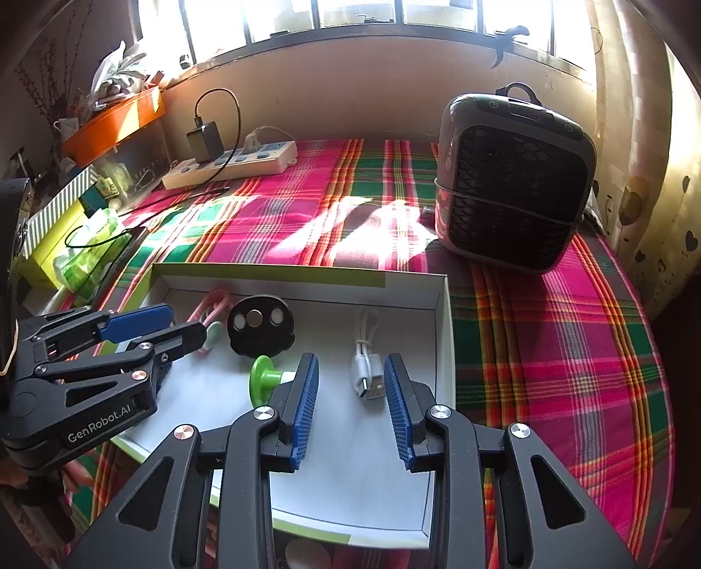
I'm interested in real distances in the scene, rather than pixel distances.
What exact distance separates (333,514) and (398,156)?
41.0 centimetres

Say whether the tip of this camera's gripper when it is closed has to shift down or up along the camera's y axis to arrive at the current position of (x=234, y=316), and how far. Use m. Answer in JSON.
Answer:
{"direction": "up", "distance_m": 0.022}

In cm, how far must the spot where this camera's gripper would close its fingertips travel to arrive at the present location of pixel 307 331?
5.7

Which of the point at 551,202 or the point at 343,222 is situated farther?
the point at 343,222

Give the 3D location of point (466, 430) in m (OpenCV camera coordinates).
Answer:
(0.035, 0.041, 0.068)

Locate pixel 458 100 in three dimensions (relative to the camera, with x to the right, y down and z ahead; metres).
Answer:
(0.073, -0.127, 0.133)

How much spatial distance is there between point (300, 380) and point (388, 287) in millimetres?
90

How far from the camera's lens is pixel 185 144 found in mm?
471

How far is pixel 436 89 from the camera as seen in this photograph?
338mm

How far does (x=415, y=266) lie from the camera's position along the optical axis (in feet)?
0.687

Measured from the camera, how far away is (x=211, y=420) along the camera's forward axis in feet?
0.464

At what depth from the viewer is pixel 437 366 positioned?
15.2 cm

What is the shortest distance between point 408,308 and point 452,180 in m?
0.094

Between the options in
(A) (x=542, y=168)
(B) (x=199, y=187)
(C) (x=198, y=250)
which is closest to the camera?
(A) (x=542, y=168)

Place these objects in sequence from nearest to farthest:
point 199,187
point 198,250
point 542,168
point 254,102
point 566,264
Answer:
1. point 542,168
2. point 566,264
3. point 198,250
4. point 199,187
5. point 254,102

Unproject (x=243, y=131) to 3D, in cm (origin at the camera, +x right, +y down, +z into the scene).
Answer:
(-21.4, -33.2, 45.1)

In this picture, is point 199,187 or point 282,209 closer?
point 282,209

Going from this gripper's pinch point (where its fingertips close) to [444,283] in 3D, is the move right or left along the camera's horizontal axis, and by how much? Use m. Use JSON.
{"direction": "right", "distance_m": 0.056}

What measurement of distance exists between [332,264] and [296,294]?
0.149ft

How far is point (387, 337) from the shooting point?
0.169 m

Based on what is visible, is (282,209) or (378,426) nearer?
(378,426)

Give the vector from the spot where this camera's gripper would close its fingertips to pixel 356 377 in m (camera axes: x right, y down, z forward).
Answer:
(0.003, 0.009, 0.012)

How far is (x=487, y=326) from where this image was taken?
17.0 cm

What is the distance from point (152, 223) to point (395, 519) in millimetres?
437

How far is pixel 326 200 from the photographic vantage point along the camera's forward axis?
0.283 metres

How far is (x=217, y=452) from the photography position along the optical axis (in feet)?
0.209

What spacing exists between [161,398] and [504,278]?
0.924ft
